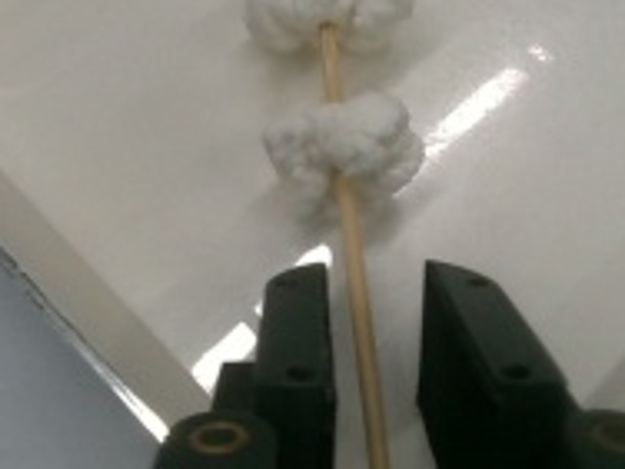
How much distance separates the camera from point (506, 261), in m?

0.123 meters.

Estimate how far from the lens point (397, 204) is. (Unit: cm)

12.6 centimeters.

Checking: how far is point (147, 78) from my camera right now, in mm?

133 millimeters.

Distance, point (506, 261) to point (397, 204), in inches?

0.8 inches.

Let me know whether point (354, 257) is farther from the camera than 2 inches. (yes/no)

Yes.

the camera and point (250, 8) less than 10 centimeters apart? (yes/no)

No.

